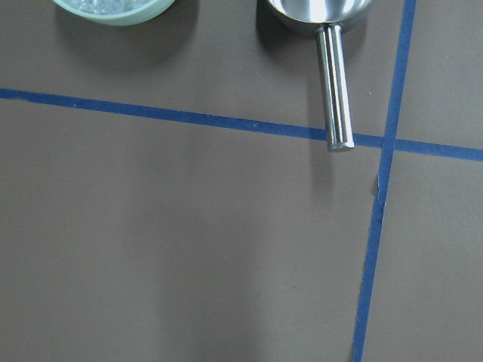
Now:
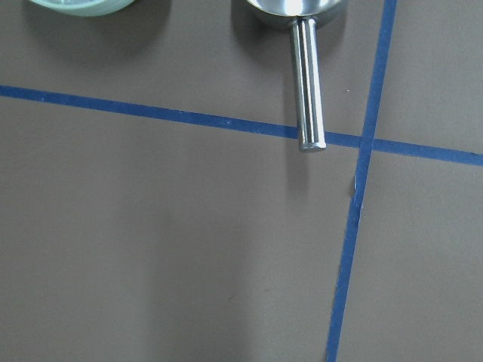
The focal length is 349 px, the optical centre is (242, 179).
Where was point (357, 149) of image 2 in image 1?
[379, 149]
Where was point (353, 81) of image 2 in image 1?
[375, 83]
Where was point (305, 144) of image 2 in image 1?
[334, 144]
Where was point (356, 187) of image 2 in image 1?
[379, 186]
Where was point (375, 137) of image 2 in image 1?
[397, 137]
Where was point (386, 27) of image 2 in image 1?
[405, 32]
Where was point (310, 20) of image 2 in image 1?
[336, 26]
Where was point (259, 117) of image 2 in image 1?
[284, 119]
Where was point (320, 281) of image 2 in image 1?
[345, 278]
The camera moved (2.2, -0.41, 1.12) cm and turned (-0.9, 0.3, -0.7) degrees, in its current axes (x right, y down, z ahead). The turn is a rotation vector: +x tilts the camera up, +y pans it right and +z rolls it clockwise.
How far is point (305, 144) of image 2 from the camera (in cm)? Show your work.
In image 1: (334, 144)
Lens distortion: small
With the camera's turn undone = (334, 144) rotated by (0.9, -0.3, 0.7) degrees = (333, 140)
Disparity in x = 333 - 305 = 28 px
Pixels from centre = 333 - 242 = 91 px
Depth = (focal length * move right - pixels from centre * move ahead) / disparity = (349 * 2.2 - 91 * 1.12) / 28 = (767.8 - 101.92) / 28 = 665.88 / 28 = 23.8 cm
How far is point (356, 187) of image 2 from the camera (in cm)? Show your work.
In image 1: (379, 186)
Lens distortion: small
With the camera's turn undone = (379, 186) rotated by (0.9, -0.3, 0.7) degrees = (377, 182)
Disparity in x = 377 - 356 = 21 px
Pixels from centre = 377 - 242 = 135 px
Depth = (focal length * move right - pixels from centre * move ahead) / disparity = (349 * 2.2 - 135 * 1.12) / 21 = (767.8 - 151.2) / 21 = 616.6 / 21 = 29.4 cm
